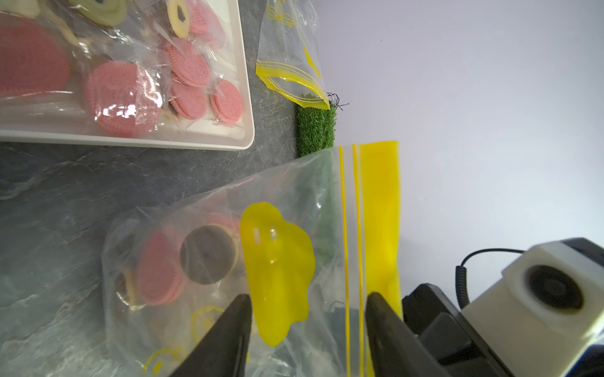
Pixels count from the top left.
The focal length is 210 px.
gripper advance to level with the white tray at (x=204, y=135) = 0.162 metres.
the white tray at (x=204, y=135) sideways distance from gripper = 0.106 metres to the left.
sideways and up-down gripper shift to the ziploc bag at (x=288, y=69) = 0.026 metres to the left and 0.090 metres up.
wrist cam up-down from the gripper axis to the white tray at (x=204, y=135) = 0.031 metres up.
